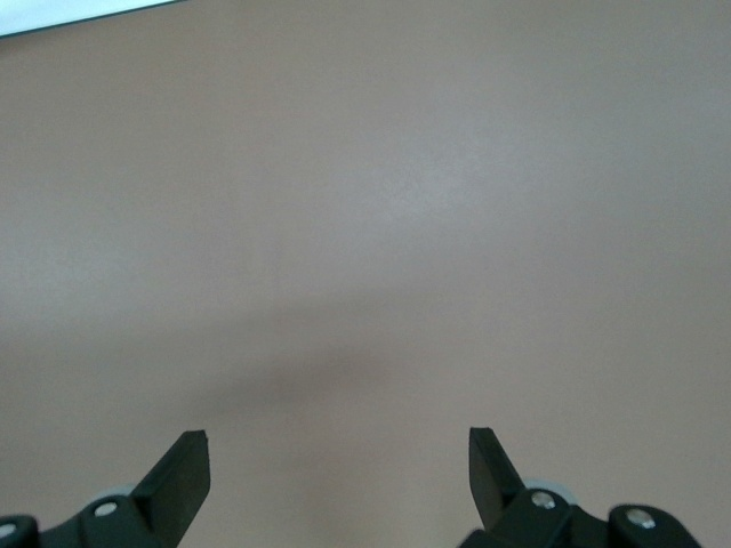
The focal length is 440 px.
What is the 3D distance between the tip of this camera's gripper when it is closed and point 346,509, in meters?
0.575

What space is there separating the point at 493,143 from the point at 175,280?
19.25 inches

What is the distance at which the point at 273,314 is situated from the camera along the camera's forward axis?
0.638m

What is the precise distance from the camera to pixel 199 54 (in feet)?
1.979

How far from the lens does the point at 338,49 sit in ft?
1.958

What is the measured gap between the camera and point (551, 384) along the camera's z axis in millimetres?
630

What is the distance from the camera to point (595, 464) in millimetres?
639

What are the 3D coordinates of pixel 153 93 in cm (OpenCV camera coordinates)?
(-29.9, -25.5, 61.0)

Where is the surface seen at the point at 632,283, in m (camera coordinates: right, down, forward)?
(0.369, 0.011, 0.613)

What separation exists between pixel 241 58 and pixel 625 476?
808 mm

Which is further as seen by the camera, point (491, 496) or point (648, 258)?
point (648, 258)

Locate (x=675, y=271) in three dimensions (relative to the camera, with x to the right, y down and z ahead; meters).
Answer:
(0.428, -0.006, 0.610)

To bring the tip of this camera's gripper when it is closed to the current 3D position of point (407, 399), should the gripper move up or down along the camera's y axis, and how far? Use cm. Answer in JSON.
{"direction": "down", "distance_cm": 11.9}

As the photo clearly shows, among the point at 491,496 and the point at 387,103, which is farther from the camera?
the point at 387,103

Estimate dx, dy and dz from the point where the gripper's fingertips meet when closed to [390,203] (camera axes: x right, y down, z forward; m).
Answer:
(0.041, -0.160, 0.454)

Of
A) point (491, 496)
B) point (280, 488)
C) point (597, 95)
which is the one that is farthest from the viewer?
point (280, 488)

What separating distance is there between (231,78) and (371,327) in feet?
1.302

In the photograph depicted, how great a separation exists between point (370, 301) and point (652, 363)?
1.348 feet

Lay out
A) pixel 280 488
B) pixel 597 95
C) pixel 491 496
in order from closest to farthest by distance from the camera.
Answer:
pixel 491 496
pixel 597 95
pixel 280 488

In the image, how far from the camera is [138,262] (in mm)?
633

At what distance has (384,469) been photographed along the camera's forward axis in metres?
0.651

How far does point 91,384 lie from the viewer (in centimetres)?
65.0

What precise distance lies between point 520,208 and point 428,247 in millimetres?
137

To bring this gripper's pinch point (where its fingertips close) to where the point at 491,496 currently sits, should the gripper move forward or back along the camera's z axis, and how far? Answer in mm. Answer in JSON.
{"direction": "back", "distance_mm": 40}

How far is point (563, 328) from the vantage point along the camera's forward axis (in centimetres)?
62.3

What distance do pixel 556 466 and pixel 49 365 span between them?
2.498 feet
